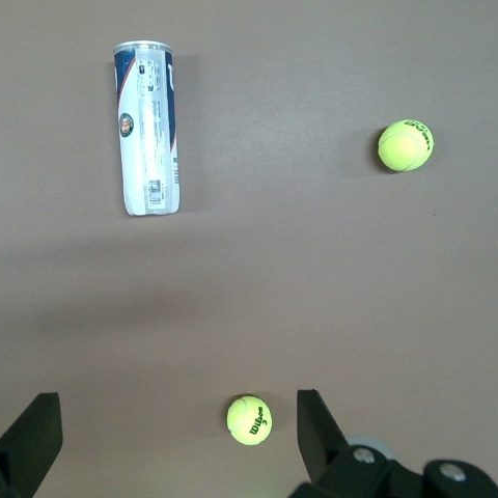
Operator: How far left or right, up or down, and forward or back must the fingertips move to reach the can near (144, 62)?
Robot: Approximately 6.0 centimetres left, 24.8 centimetres up and 35.0 centimetres forward.
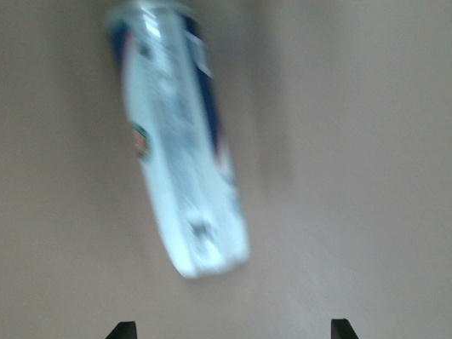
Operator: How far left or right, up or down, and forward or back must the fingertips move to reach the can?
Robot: Approximately 4.7 centimetres left, 9.3 centimetres up and 10.5 centimetres forward.
